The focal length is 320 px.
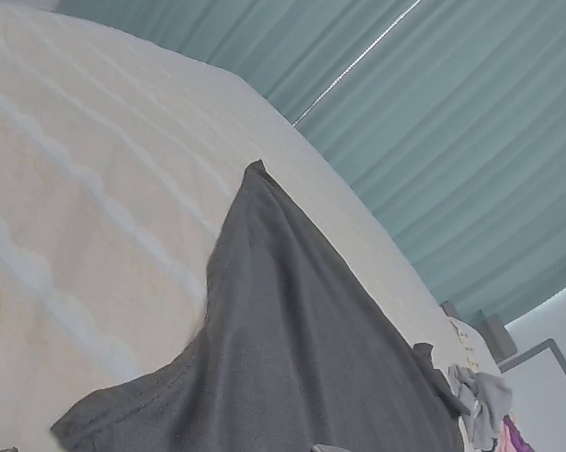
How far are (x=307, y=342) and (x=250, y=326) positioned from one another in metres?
0.07

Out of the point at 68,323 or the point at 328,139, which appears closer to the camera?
the point at 68,323

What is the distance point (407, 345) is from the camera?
1.570 feet

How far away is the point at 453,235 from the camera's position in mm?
1767

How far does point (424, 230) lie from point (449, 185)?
0.27 meters

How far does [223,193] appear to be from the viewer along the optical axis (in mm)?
319

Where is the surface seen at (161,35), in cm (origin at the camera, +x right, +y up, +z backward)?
(-60.0, 112.4, -164.8)

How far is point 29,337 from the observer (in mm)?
87

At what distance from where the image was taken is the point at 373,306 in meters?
0.45

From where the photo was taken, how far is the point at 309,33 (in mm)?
1553

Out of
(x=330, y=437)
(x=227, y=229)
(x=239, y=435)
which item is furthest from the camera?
(x=227, y=229)

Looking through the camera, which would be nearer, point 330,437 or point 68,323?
point 68,323

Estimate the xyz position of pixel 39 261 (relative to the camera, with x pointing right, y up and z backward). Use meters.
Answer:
(-0.105, -0.011, -0.111)

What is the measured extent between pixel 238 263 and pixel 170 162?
115 mm

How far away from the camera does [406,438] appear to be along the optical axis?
0.30 metres

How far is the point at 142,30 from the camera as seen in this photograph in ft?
5.40

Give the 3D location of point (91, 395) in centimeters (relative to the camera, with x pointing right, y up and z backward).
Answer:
(-7.0, -6.4, -9.3)

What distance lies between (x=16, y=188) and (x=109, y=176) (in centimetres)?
7.1

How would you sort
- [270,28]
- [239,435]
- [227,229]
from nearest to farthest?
[239,435] < [227,229] < [270,28]

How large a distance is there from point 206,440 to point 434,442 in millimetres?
400

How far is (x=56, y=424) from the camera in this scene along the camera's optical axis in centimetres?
7.5

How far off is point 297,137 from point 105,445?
1.15 metres

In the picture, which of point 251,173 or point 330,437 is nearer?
point 330,437
